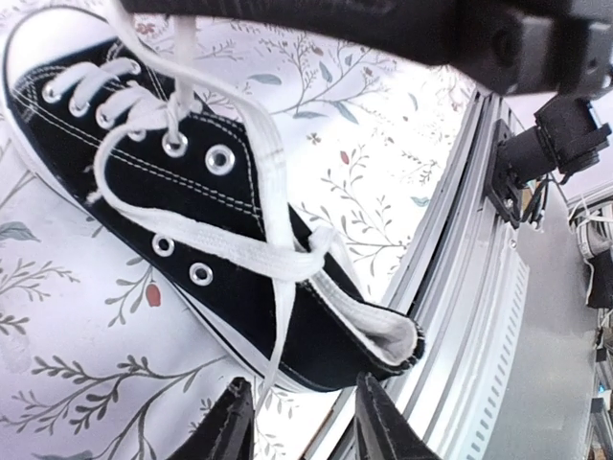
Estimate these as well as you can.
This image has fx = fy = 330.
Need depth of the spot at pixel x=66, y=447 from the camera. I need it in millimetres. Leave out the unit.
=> 91
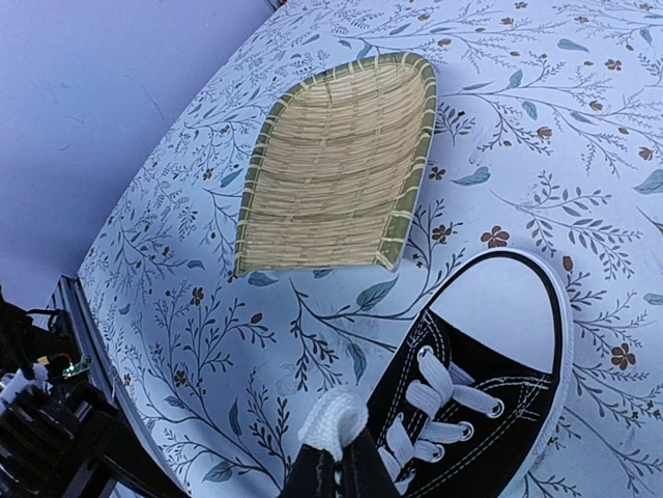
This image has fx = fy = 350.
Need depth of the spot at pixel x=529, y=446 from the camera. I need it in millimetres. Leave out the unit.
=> 122
